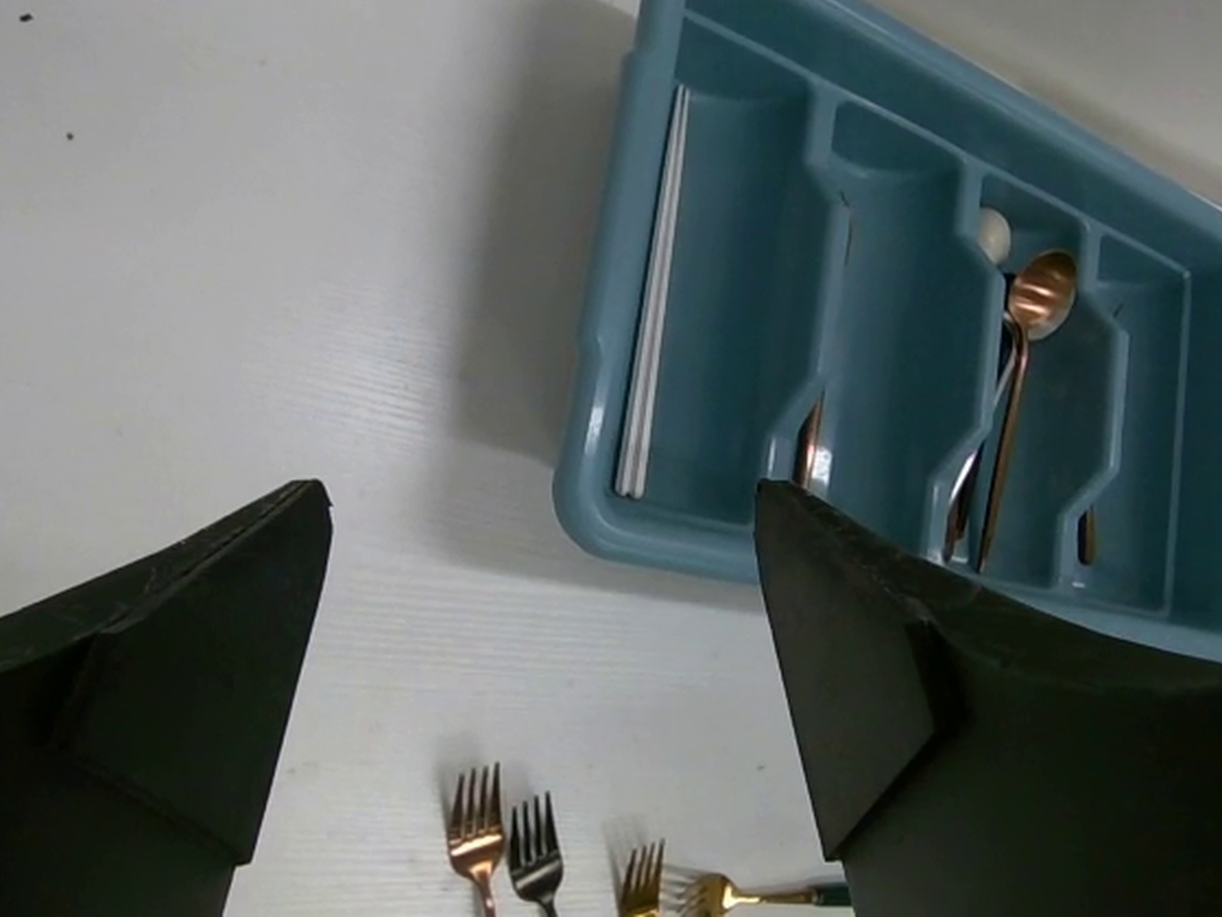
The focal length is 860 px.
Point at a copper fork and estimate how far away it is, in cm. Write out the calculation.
Location: (472, 828)
Edges: (448, 840), (502, 840)
Size in the image = 502 − 448 = 54 px
True size ≈ 2.6 cm
Distance = focal length × true size ÷ size in the image = 860 × 2.6 ÷ 54 = 41.4 cm
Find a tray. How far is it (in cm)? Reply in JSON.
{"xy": [852, 147], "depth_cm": 51.5}
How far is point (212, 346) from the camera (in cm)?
37.0
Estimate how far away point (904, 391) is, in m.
0.512
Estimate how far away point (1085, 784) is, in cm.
5.6
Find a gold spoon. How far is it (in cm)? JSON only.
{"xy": [1046, 289], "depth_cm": 54.2}
